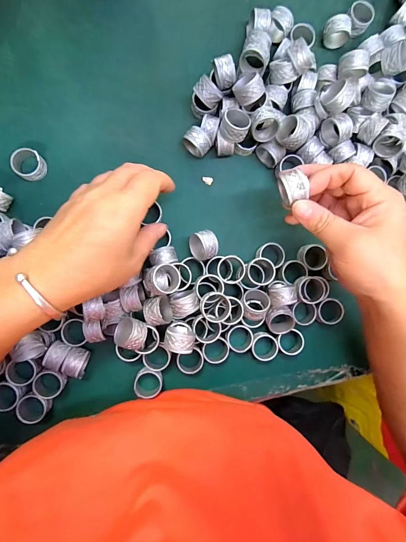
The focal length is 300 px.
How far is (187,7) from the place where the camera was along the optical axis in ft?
1.03

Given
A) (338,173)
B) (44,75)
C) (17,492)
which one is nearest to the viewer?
(17,492)

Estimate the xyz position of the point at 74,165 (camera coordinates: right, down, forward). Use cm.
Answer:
(-13.3, -10.9, 30.7)

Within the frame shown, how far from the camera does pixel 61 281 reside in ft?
0.62

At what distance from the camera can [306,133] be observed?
0.919 ft

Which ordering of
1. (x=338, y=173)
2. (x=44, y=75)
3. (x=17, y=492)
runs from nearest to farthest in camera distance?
(x=17, y=492) → (x=338, y=173) → (x=44, y=75)

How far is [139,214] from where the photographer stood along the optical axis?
0.21 metres

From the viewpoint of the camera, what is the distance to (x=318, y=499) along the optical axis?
0.17 m

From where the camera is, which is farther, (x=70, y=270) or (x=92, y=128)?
(x=92, y=128)

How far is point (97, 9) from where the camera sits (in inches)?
12.06

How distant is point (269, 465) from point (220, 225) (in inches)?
8.76

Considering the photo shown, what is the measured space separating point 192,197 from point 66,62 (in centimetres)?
18.6

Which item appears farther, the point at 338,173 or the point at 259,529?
the point at 338,173

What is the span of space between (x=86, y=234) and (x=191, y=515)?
0.18 m

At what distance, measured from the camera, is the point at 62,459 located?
18.4 centimetres

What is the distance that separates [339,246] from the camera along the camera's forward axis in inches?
8.83

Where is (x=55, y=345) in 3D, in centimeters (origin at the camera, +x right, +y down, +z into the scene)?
(-13.9, 7.1, 27.9)

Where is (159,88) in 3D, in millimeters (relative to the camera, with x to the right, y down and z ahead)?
(-46, -192, 312)

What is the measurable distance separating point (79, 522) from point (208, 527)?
71 millimetres

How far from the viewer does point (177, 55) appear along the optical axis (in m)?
0.31

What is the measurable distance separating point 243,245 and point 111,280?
0.543 feet

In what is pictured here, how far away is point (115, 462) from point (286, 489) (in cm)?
10.9

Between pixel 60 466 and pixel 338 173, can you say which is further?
pixel 338 173
